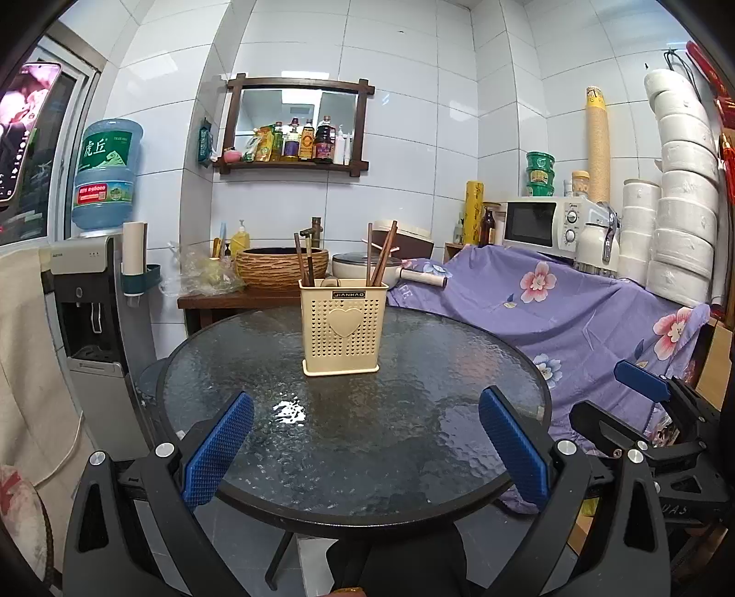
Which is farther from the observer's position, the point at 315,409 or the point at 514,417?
the point at 315,409

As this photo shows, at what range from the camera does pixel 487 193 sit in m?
1.422

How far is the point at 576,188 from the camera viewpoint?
0.810 m

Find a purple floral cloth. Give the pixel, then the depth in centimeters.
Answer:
(574,317), 68.7 centimeters

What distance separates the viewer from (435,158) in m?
1.409

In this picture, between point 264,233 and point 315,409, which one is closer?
point 315,409

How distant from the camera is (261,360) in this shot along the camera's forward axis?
50.7cm

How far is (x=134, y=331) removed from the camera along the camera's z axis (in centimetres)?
74.8

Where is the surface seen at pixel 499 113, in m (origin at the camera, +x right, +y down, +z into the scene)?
(0.758, -1.122, 1.196)

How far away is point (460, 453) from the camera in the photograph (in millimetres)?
300

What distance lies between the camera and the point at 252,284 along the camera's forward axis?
1001 millimetres

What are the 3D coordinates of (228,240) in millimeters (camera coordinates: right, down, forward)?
(-692, -343, 1263)

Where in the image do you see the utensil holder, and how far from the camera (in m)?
[342,329], 0.455 m

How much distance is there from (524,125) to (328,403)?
1.586 m

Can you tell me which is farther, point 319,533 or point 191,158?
point 191,158

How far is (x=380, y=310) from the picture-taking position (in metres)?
0.464

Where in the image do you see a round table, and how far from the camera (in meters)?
(460,459), 0.288 meters

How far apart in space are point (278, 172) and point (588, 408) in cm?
145.4

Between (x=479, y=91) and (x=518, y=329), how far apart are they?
1.559 m

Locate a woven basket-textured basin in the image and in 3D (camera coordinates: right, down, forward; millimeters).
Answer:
[280,269], at (-306, -140, 961)

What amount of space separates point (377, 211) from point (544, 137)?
1084mm
